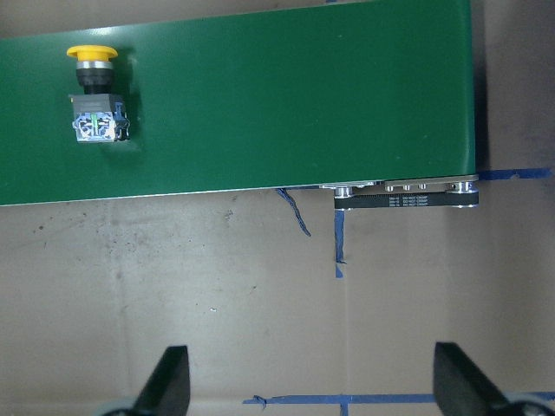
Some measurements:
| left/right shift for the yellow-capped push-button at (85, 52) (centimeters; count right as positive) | -17.5 |
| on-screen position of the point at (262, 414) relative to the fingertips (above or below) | below |
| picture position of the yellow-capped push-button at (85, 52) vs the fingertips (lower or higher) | higher |
